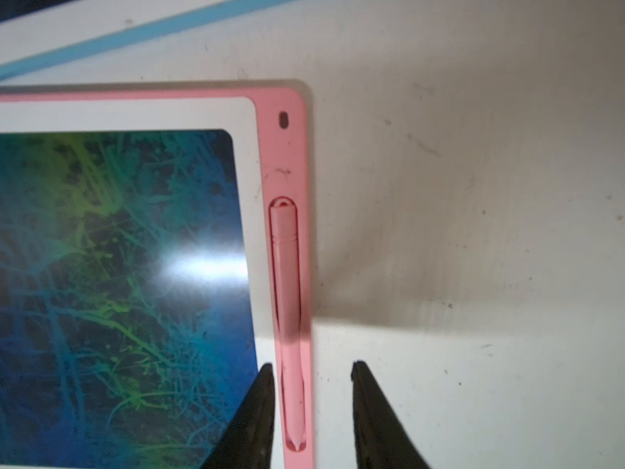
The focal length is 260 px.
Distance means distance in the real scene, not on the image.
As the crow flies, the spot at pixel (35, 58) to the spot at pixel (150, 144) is 40mm.
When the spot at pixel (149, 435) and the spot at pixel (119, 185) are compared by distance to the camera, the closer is the spot at pixel (119, 185).
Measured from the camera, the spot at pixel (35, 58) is 79mm away.
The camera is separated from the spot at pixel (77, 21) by 76mm.
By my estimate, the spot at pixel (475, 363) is 118mm from the camera.
